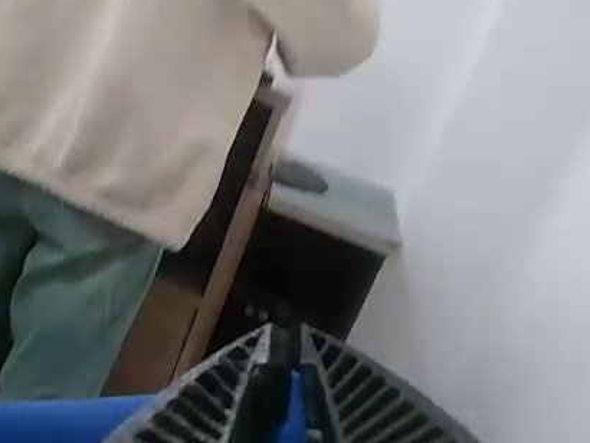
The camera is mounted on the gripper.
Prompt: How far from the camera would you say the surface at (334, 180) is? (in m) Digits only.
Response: 1.67

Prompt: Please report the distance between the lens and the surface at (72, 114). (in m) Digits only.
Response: 0.74

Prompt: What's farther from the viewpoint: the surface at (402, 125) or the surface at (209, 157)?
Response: surface at (402, 125)

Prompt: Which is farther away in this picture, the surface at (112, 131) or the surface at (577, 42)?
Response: surface at (577, 42)

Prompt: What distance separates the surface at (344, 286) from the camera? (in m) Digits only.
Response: 1.53

